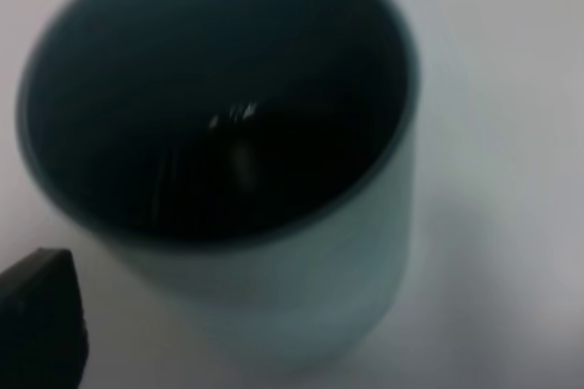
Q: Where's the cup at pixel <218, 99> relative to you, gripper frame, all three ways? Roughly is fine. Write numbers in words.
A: forty-two millimetres left, seven millimetres up, eighty-seven millimetres forward
